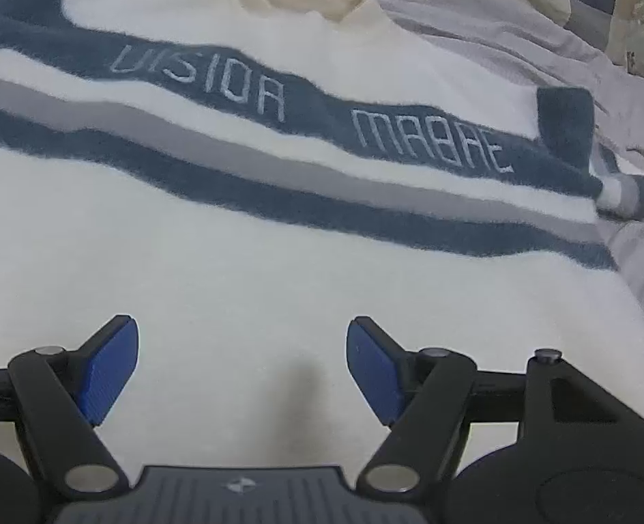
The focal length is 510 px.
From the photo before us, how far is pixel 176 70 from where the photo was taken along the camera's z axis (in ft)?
1.14

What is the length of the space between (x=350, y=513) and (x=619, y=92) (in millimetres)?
1023

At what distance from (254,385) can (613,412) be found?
14.6 cm

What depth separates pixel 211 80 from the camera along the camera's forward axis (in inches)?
13.98

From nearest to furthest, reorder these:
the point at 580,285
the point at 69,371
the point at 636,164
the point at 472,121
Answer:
1. the point at 69,371
2. the point at 580,285
3. the point at 472,121
4. the point at 636,164

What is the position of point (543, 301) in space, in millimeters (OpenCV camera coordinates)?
(141, 27, 306)

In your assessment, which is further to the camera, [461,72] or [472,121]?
[461,72]

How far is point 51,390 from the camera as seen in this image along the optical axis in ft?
0.26

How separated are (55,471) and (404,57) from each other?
549 millimetres

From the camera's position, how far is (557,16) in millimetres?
983

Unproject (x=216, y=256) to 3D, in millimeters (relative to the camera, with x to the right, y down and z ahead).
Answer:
(-50, -2, 242)

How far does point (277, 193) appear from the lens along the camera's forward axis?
0.29 m

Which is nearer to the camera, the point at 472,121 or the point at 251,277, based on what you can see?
the point at 251,277

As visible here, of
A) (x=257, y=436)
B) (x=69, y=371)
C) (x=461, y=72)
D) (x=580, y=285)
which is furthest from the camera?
(x=461, y=72)

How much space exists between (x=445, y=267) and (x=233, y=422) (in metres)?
0.16

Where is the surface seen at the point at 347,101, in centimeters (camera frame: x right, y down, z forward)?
(2.3, -13.1, 41.3)

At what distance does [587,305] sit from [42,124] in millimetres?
365

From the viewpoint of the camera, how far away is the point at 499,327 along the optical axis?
0.897 ft

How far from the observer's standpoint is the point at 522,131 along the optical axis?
0.49 meters

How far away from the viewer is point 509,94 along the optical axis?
55.7 cm

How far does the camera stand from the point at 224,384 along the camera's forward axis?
0.643 ft

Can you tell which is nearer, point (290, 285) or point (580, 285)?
point (290, 285)

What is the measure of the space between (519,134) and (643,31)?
3.944ft
